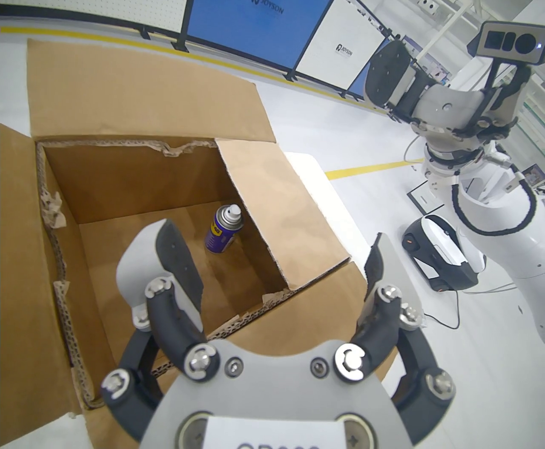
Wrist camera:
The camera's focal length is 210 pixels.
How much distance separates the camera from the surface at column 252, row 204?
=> 26.5 centimeters
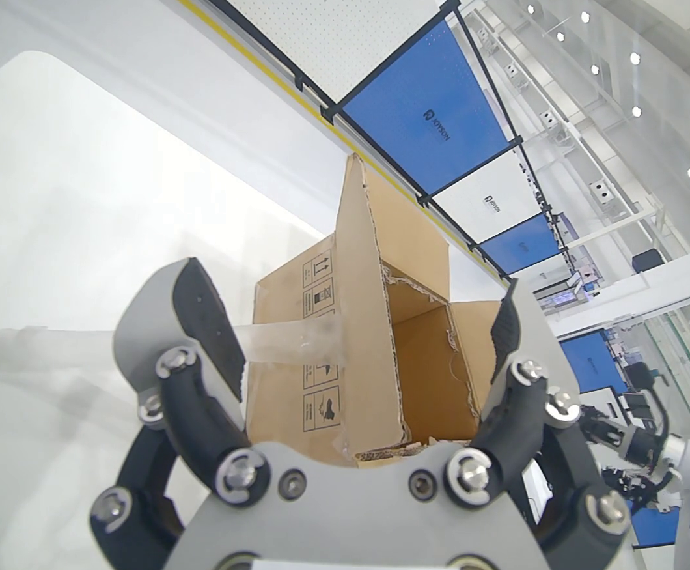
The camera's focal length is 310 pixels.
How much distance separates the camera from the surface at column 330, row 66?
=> 201.2 centimeters
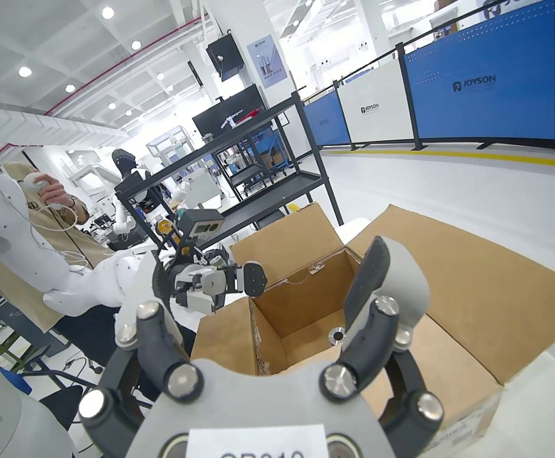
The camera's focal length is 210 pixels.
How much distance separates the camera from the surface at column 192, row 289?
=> 29.2 centimeters
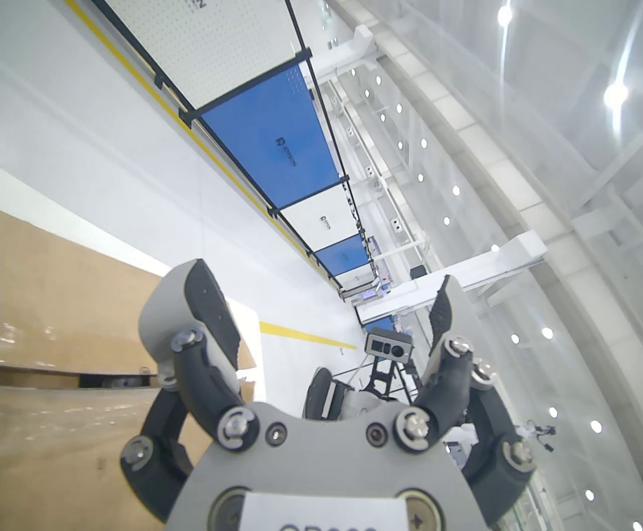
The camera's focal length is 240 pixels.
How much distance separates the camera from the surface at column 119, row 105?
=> 131.6 centimeters
